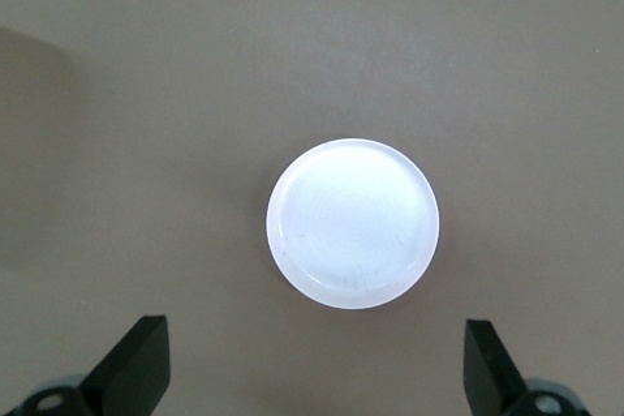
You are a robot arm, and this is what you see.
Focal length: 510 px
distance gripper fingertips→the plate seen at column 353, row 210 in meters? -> 0.391
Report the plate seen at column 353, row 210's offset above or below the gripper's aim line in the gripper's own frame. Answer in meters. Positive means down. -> 0.054
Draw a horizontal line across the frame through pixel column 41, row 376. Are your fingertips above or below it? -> above
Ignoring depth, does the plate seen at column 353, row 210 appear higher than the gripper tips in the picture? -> yes
